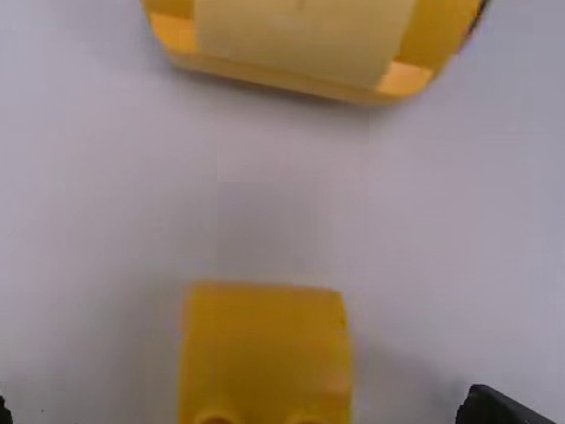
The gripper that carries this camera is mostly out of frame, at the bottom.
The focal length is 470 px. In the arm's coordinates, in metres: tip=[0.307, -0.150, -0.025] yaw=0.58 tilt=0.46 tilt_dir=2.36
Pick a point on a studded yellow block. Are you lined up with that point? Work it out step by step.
Studded yellow block: at (266, 400)
Spot straight below the gripper: (229, 411)
Gap right in the image ≈ 0.008 m
Gap up in the image ≈ 0.007 m
Image right, in the arm's axes = (cos(yaw), sin(yaw)) = (cos(0.58), sin(0.58)) = (0.836, 0.548)
Image up, in the arm's axes = (-sin(yaw), cos(yaw)) = (-0.548, 0.836)
Move = gap right * image right + gap up * image up = 0.008 * (0.836, 0.548) + 0.007 * (-0.548, 0.836) = (0.003, 0.010) m
New position = tip + move = (0.307, -0.150) + (0.003, 0.010) = (0.310, -0.140) m
Distance to move = sqrt(0.003^2 + 0.010^2) = 0.010 m
Lined up (within 0.02 m)? 0.010 < 0.02, so yes
